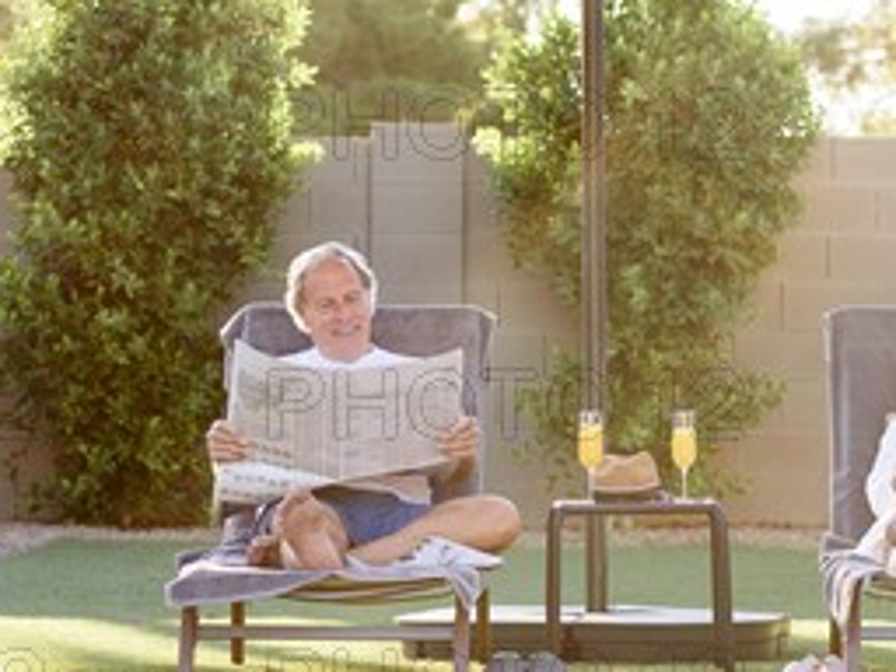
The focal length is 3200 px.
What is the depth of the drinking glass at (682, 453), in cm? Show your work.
Edge pixels: (683, 409), (683, 497)
Physical size ≈ 21.1 cm
Size in pixels = 497 - 409 = 88 px
Depth = focal length · physical size / size in pixels = 3200 · 21.1 / 88 = 767.3 cm
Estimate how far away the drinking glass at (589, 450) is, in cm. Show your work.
Edge pixels: (590, 408), (590, 492)
Physical size ≈ 19.7 cm
Size in pixels = 492 - 408 = 84 px
Depth = focal length · physical size / size in pixels = 3200 · 19.7 / 84 = 750.5 cm
